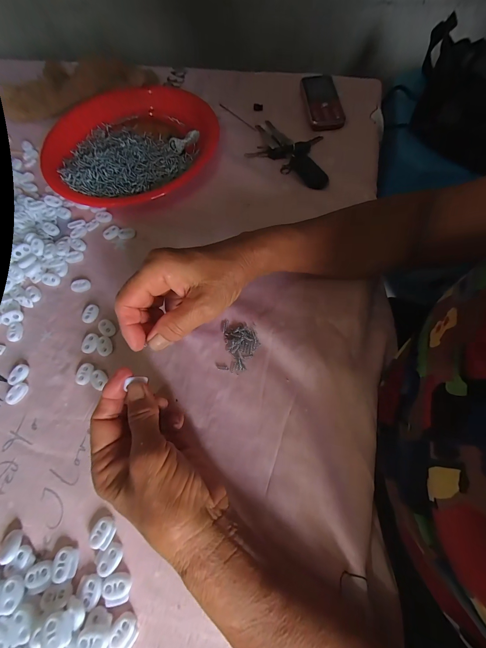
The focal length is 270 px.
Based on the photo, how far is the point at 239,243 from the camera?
0.235 metres

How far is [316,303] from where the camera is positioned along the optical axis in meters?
0.304

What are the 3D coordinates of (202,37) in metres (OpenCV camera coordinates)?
(-0.109, -0.768, 0.722)

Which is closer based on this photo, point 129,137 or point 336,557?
point 336,557

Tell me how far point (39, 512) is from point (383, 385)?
34.0cm

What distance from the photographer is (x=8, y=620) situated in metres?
0.201

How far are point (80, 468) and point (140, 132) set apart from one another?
0.478 meters

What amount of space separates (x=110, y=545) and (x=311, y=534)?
167 millimetres

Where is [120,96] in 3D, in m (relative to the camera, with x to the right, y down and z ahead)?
(-0.199, -0.369, 0.438)

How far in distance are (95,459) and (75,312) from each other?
0.617ft

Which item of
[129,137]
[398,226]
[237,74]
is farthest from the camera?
[237,74]

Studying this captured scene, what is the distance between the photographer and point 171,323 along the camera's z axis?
22.0 cm

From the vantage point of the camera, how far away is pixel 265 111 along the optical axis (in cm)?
43.8

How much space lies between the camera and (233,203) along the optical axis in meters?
0.365

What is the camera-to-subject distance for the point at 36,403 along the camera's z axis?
0.274 m

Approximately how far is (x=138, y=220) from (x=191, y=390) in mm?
240

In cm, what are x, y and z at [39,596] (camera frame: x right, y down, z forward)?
(-16.0, 21.4, 21.1)

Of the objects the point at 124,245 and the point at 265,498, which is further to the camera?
the point at 124,245

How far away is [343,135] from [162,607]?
0.590m

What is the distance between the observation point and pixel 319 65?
68.3 cm

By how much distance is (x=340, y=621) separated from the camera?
17.4 centimetres

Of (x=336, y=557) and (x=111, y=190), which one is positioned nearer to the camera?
(x=336, y=557)

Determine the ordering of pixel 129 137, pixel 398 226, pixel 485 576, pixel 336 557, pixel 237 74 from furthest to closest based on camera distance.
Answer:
1. pixel 237 74
2. pixel 129 137
3. pixel 398 226
4. pixel 336 557
5. pixel 485 576
